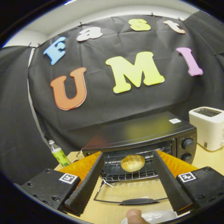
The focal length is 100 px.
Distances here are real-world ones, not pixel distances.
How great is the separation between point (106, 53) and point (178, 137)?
2.490ft

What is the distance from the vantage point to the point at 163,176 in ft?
0.260

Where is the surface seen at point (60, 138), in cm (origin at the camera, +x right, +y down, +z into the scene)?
(-41.8, 22.6, 70.2)

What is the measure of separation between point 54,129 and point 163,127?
0.759 meters

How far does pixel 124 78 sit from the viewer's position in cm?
63.1

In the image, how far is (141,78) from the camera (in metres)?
0.610

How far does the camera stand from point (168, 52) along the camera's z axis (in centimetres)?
56.1

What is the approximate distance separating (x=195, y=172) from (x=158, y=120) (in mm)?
292

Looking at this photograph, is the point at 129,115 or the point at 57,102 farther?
the point at 57,102

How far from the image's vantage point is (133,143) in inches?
8.92

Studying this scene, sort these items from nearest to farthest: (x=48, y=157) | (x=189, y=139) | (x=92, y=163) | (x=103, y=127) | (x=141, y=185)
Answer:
(x=92, y=163)
(x=189, y=139)
(x=141, y=185)
(x=103, y=127)
(x=48, y=157)

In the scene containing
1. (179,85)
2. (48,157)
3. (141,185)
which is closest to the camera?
(141,185)

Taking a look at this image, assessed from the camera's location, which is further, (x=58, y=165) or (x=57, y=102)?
(x=57, y=102)

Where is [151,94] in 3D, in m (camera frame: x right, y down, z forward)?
(0.244, -0.130, 0.589)

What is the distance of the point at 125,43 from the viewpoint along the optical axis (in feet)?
2.030

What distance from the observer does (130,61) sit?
625 millimetres

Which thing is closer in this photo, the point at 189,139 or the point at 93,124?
the point at 189,139

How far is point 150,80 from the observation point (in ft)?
1.952

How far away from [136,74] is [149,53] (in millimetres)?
234

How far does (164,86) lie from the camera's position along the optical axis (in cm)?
57.2

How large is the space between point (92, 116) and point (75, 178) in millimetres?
593

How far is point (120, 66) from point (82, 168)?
697 millimetres

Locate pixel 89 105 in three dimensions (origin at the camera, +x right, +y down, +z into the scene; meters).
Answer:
(-0.147, -0.048, 0.656)
